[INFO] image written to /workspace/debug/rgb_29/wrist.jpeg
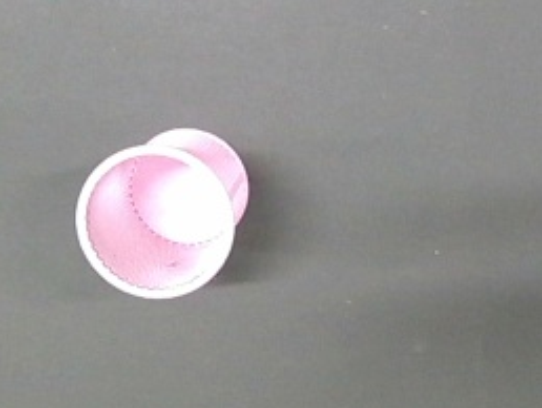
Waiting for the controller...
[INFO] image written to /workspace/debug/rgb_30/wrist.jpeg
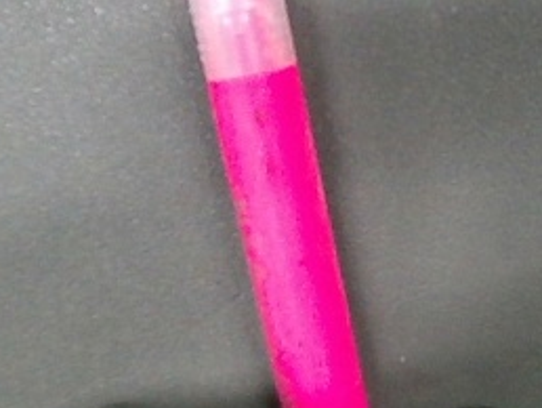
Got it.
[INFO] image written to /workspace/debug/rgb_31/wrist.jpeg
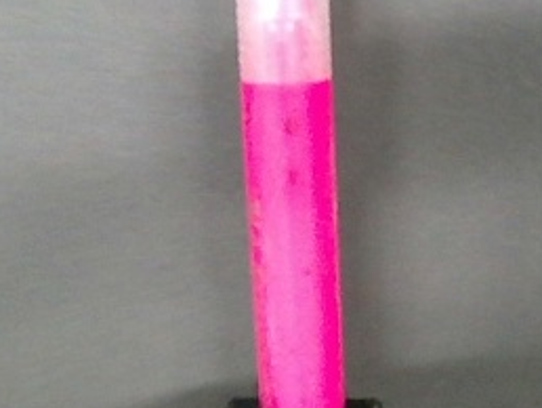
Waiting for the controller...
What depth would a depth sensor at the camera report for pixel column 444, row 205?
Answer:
162 mm
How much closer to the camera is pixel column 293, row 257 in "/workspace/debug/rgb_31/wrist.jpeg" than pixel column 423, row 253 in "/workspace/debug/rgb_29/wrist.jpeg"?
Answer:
429 mm
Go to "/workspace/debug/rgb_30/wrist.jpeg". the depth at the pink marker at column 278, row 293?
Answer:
139 mm
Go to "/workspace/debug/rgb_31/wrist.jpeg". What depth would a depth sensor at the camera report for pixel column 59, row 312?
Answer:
178 mm
